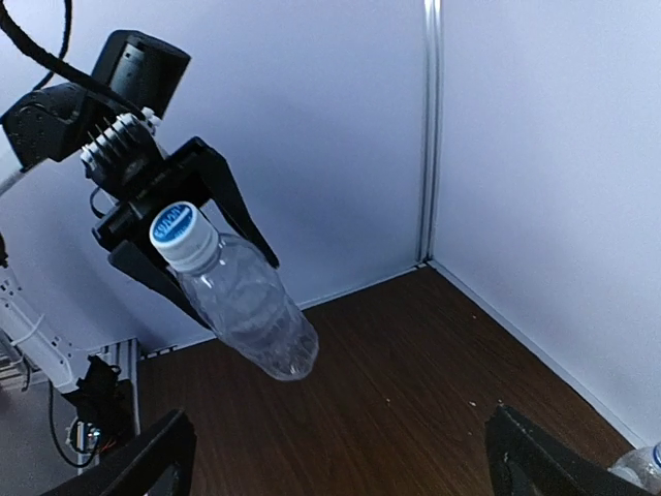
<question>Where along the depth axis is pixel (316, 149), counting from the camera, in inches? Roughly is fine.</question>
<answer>approximately 25in</answer>
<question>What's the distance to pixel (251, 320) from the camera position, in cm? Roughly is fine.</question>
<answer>approximately 19cm</answer>
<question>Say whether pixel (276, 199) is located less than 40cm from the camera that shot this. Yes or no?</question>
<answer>no</answer>
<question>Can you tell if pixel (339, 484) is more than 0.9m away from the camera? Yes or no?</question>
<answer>no</answer>
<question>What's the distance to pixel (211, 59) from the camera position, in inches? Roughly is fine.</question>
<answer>approximately 19in</answer>
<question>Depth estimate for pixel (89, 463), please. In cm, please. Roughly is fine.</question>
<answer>approximately 40cm</answer>
